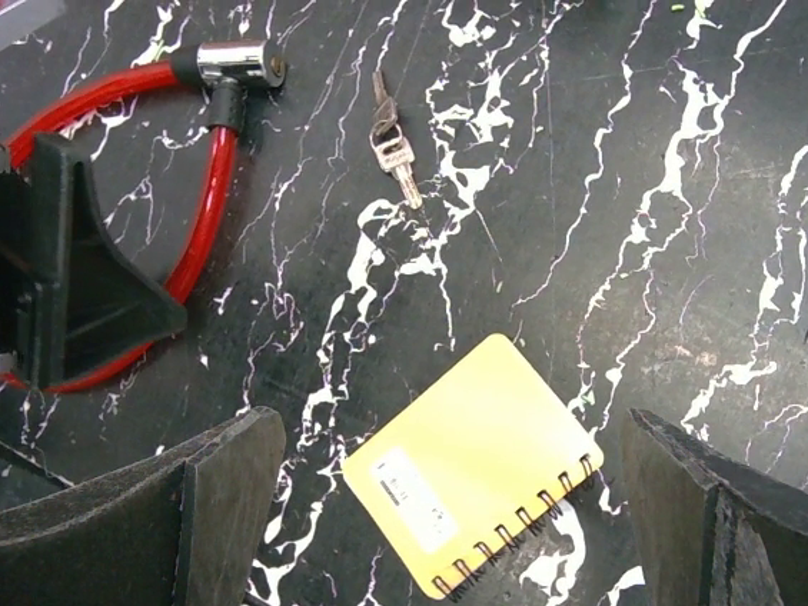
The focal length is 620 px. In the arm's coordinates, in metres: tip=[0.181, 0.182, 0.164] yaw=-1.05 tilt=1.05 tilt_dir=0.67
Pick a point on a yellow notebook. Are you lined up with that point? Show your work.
Yellow notebook: pixel (484, 453)
Where the gripper would land, going straight down: (533, 434)
Offset right in the picture ≈ -0.023 m
Offset up in the picture ≈ -0.009 m
Picture right, in the arm's axes = (cos(yaw), sin(yaw)) = (cos(-1.05), sin(-1.05)) = (0.498, -0.867)
Picture up, in the arm's axes = (-sin(yaw), cos(yaw)) = (0.867, 0.498)
Move = offset right × picture right + offset up × picture up = -0.023 × (0.498, -0.867) + (-0.009) × (0.867, 0.498) = (-0.019, 0.015) m
Target = tip + move = (0.181, 0.182) + (-0.019, 0.015) = (0.162, 0.197) m
Distance to move = √((-0.019)² + 0.015²) = 0.024 m
Lined up (within 0.02 m)? 0.024 ≥ 0.02, so no
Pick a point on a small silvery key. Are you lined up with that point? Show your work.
Small silvery key: pixel (395, 156)
Where the gripper would land, going straight down: (533, 434)
Offset right in the picture ≈ -0.070 m
Offset up in the picture ≈ 0.146 m
Picture right, in the arm's axes = (cos(yaw), sin(yaw)) = (cos(-1.05), sin(-1.05)) = (0.498, -0.867)
Picture up, in the arm's axes = (-sin(yaw), cos(yaw)) = (0.867, 0.498)
Move = offset right × picture right + offset up × picture up = -0.070 × (0.498, -0.867) + 0.146 × (0.867, 0.498) = (0.092, 0.133) m
Target = tip + move = (0.181, 0.182) + (0.092, 0.133) = (0.273, 0.315) m
Distance to move = √(0.092² + 0.133²) = 0.162 m
Lined up (within 0.02 m)? 0.162 ≥ 0.02, so no
